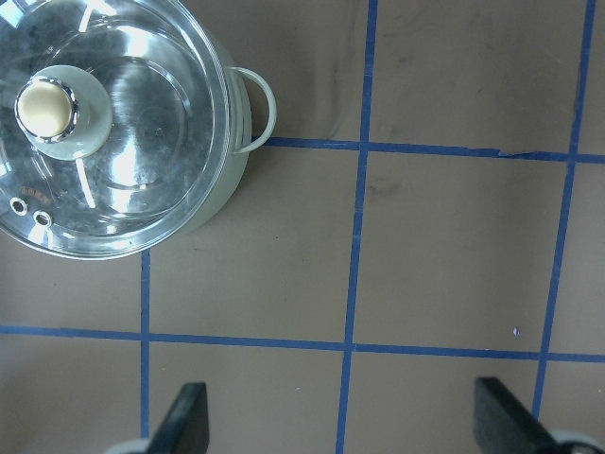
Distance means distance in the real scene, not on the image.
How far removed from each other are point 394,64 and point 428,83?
0.141 ft

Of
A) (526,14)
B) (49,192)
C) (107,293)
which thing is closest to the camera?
(49,192)

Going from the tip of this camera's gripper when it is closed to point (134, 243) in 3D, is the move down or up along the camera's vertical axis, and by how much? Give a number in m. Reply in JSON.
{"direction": "up", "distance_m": 0.043}

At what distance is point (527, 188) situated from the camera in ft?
1.628

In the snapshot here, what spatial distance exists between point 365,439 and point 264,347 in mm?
173

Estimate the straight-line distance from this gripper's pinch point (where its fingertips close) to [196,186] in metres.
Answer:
0.259

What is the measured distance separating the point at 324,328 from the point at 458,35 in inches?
14.27

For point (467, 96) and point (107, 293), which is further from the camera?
point (107, 293)

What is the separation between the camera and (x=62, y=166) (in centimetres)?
38.0

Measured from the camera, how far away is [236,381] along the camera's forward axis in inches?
20.95

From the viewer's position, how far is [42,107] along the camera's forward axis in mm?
295

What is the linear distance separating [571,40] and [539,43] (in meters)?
0.035

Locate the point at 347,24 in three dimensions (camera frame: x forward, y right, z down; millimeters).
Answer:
(470, 42, -215)

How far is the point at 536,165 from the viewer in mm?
492

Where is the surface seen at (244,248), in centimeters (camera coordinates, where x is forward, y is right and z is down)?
(50.7, -7.4, 2.8)

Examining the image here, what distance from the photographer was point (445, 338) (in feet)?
1.716

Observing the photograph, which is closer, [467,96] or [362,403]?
[467,96]

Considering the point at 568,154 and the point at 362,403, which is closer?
the point at 568,154

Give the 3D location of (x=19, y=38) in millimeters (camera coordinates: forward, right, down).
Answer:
(373, -249, -160)

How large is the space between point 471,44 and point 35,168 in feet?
1.474

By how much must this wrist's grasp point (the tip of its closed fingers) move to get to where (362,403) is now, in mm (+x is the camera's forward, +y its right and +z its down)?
(376, 56, 160)

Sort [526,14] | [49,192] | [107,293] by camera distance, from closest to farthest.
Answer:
1. [49,192]
2. [526,14]
3. [107,293]

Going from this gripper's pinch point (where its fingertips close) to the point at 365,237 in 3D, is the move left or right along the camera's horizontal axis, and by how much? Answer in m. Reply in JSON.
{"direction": "right", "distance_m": 0.055}

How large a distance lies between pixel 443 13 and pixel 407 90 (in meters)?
0.088

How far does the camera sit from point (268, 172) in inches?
19.46

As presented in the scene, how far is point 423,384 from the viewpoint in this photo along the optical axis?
53.2cm

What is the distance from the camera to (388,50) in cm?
47.4
